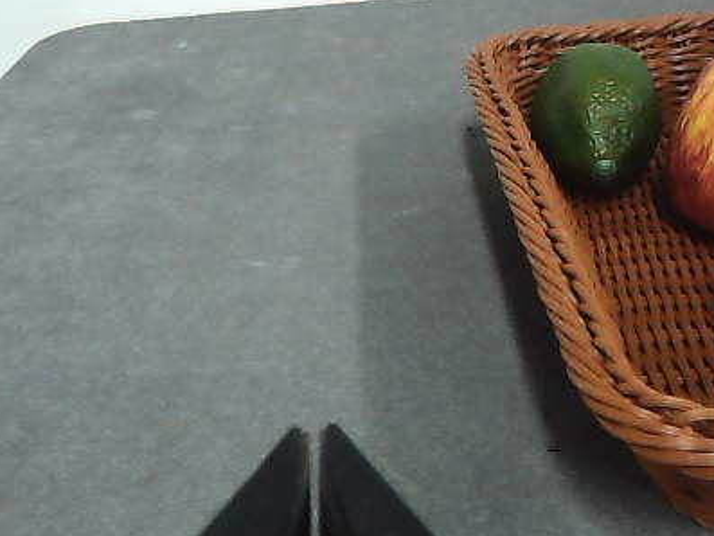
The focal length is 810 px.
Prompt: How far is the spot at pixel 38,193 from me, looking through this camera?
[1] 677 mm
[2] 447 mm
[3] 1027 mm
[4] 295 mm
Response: 2

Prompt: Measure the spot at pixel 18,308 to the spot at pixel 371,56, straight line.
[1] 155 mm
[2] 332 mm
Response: 2

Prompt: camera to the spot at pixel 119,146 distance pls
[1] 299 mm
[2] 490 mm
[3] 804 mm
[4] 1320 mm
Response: 2

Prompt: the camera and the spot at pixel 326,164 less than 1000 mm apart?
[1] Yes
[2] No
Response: 1

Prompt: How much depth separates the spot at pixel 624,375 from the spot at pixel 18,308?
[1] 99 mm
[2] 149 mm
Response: 2

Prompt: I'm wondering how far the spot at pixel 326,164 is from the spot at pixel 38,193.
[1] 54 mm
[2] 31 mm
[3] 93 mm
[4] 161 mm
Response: 4

